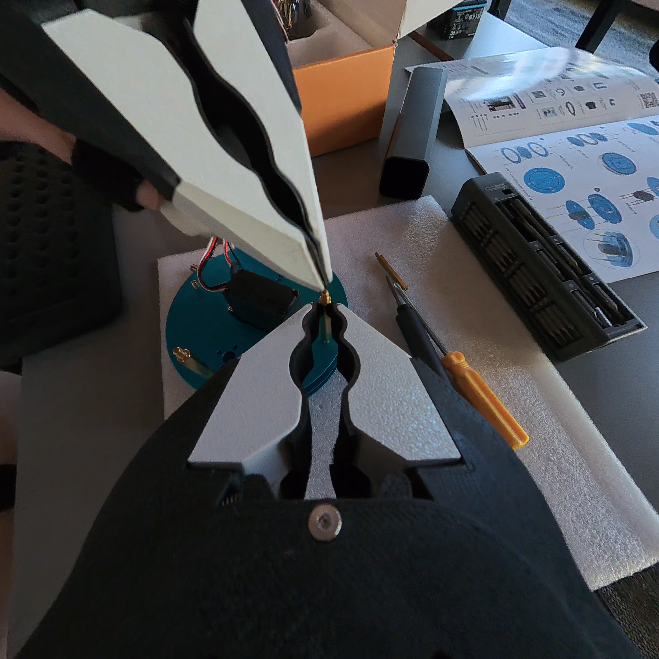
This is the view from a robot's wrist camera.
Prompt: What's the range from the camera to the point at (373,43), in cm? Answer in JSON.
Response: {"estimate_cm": 29.1}

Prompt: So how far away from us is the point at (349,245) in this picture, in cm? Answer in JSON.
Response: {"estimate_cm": 26.3}

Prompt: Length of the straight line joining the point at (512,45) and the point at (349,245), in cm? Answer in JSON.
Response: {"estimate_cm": 50.2}

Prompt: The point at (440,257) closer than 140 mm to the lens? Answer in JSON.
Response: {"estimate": false}

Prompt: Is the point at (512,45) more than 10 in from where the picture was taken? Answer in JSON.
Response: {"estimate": true}

